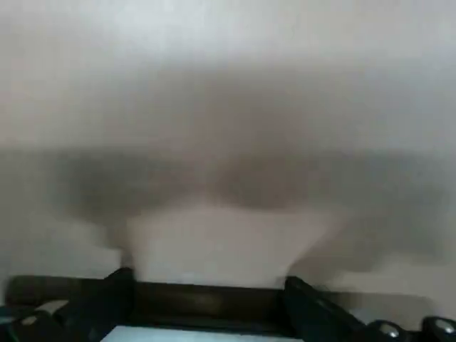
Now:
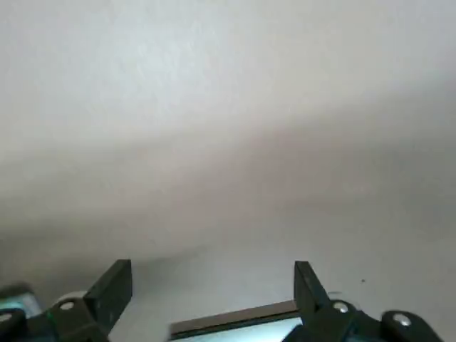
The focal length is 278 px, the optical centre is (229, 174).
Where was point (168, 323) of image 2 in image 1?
out of view
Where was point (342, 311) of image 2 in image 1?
on the gripper
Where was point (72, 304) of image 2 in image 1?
on the gripper
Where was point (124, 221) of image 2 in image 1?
out of view
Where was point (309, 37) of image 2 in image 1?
out of view
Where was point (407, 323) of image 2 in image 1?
on the gripper
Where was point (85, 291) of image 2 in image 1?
on the gripper
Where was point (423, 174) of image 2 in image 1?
out of view
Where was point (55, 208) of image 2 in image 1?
out of view
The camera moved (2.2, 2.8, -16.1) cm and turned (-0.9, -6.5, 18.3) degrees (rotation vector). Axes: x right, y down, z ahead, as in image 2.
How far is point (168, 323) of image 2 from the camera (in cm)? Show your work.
Match in image 1: out of view, so can't triangulate
Depth by eye ≈ 34.2 cm
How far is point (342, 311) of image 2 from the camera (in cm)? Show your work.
Match in image 1: it moves with the camera, so can't triangulate
Depth by eye ≈ 9.3 cm
